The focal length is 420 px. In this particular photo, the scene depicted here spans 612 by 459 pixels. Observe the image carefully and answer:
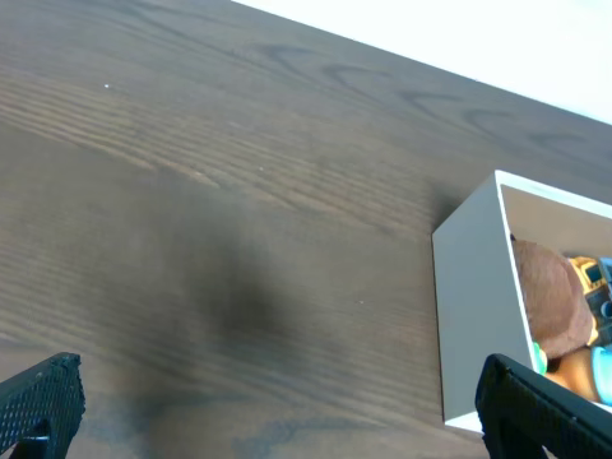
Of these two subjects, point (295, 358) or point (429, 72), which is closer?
point (295, 358)

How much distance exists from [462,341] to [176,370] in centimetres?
22.1

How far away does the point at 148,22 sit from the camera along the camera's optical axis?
504mm

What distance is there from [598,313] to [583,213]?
0.285 ft

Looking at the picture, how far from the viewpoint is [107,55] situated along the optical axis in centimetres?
45.0

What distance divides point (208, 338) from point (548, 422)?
0.27m

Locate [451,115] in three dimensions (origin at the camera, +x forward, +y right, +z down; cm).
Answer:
(57.8, 19.7, -15.5)

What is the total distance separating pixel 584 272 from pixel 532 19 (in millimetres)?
366

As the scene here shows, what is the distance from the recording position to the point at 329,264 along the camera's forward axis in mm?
382

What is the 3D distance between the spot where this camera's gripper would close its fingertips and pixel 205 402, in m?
0.22

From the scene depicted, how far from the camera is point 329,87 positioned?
532mm

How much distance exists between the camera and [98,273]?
1.019 feet

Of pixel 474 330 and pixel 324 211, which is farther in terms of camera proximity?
pixel 324 211

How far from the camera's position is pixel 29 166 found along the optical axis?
34.3cm

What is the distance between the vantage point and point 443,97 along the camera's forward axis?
0.60 meters

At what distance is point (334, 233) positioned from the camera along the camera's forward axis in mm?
403

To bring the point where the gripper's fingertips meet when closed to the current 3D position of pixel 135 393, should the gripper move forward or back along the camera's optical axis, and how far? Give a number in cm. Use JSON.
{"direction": "forward", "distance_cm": 17.9}

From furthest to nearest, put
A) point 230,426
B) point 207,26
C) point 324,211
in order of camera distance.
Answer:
point 207,26
point 324,211
point 230,426

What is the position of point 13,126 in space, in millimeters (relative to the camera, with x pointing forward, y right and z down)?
(360, -271, -95)

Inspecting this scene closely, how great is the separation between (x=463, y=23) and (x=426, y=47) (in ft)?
0.18

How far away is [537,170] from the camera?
22.25 inches

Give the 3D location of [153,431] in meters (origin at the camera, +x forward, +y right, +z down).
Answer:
(0.264, -0.101, 0.133)

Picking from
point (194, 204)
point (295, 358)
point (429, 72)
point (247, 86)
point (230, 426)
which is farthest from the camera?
point (429, 72)

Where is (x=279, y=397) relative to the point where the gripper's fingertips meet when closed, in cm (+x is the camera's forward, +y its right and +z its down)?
(20.8, -1.1, 8.9)

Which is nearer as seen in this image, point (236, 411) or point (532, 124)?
point (236, 411)

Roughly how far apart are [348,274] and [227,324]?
4.78 inches

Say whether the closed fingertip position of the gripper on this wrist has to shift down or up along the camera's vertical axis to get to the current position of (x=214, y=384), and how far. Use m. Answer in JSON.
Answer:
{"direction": "down", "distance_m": 0.078}
